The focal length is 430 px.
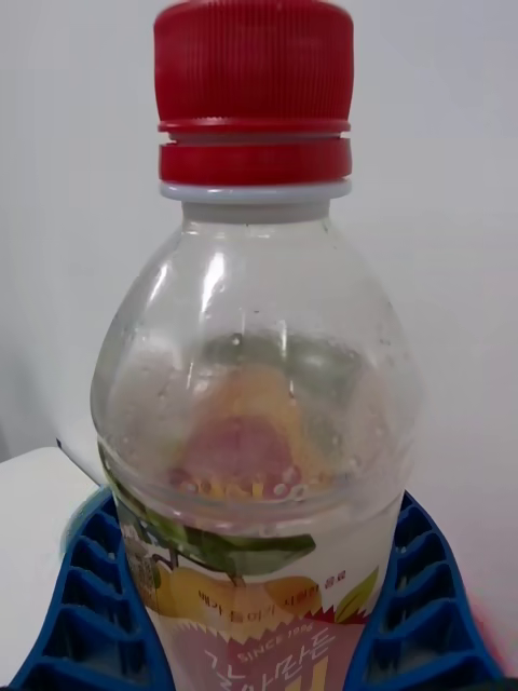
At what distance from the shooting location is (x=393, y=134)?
0.245 m

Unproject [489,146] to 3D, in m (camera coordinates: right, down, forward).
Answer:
(0.119, -0.103, 0.213)

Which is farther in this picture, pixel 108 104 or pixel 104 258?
pixel 104 258

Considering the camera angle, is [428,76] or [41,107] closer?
[428,76]

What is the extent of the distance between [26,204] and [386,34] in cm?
66.7

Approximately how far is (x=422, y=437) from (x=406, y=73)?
22.0cm

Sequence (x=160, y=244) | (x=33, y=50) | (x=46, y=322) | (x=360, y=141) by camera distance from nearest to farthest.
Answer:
(x=360, y=141)
(x=160, y=244)
(x=33, y=50)
(x=46, y=322)

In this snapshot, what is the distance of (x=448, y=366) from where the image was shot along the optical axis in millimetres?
257

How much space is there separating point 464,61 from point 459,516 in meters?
0.265

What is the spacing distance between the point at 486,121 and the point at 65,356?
0.722 meters

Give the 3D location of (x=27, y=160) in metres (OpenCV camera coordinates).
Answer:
(-0.358, -0.297, 0.661)

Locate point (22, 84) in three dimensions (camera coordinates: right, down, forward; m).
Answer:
(-0.334, -0.379, 0.602)

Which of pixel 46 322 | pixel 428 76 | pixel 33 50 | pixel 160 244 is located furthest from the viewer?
pixel 46 322

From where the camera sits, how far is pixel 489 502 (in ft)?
0.849

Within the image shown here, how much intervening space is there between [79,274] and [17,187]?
9.66 inches

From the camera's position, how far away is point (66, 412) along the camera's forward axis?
2.725ft

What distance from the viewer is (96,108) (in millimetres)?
473

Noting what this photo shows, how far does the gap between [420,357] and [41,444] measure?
3.335 feet

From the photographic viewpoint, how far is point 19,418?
1.143 meters

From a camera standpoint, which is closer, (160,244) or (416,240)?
(416,240)

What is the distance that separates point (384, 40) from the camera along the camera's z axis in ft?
0.773

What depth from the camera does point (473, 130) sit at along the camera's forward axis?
216mm

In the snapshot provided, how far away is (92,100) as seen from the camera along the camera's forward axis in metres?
0.477
